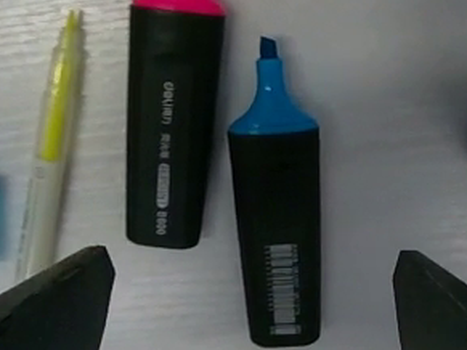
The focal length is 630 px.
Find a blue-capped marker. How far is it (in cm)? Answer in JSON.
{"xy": [276, 140], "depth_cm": 18.4}
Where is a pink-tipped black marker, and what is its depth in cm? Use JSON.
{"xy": [175, 48], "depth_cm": 17.8}
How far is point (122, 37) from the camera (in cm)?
19.1
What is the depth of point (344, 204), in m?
0.205
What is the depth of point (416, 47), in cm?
19.2
